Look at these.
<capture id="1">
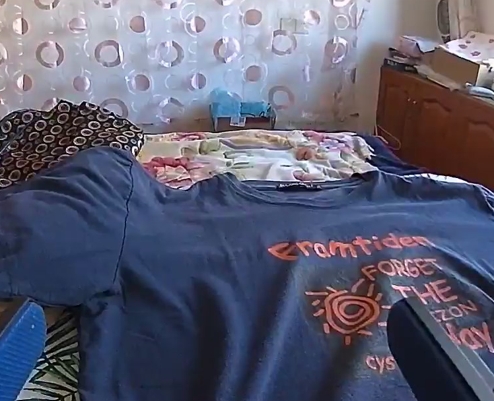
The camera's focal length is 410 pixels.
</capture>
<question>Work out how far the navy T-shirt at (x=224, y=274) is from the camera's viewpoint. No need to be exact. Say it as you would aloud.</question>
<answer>thirty-five centimetres</answer>
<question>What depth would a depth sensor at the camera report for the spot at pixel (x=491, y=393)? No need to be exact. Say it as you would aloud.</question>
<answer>seven centimetres</answer>
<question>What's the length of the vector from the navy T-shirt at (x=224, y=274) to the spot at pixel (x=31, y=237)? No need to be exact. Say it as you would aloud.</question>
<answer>sixteen centimetres</answer>
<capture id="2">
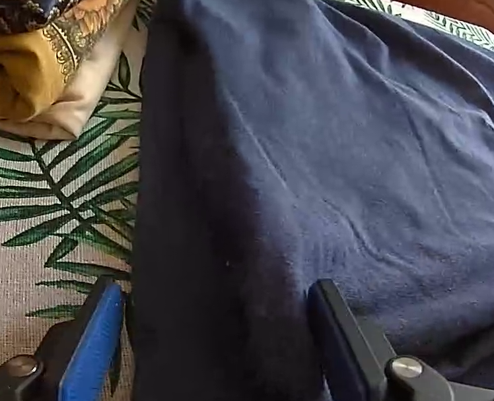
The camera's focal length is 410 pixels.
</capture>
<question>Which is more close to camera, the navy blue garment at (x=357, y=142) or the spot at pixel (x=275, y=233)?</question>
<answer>the spot at pixel (x=275, y=233)</answer>
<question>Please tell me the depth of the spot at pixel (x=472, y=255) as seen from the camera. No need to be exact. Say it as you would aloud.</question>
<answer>fifteen centimetres</answer>
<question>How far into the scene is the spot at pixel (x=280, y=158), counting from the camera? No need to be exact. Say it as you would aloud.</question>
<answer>sixteen centimetres</answer>
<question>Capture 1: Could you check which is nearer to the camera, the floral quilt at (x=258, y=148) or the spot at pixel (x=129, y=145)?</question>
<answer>the spot at pixel (x=129, y=145)</answer>
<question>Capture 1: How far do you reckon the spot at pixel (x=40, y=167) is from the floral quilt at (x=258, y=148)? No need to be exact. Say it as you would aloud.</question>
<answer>one hundred five centimetres</answer>
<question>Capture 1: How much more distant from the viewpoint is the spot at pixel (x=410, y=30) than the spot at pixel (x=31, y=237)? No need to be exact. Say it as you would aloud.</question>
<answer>one hundred ninety centimetres</answer>
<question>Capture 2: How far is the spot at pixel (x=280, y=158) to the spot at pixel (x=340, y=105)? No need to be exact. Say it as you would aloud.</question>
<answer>six centimetres</answer>
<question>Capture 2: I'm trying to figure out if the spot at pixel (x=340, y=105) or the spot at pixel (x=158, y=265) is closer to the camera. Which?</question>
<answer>the spot at pixel (x=158, y=265)</answer>
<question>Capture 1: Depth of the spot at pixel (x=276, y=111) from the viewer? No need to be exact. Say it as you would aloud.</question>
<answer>two hundred twenty-one centimetres</answer>
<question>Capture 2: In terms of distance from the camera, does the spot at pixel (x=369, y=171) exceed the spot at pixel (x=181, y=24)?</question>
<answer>no</answer>
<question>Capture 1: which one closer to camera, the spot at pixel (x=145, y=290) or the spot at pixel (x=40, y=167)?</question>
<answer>the spot at pixel (x=145, y=290)</answer>
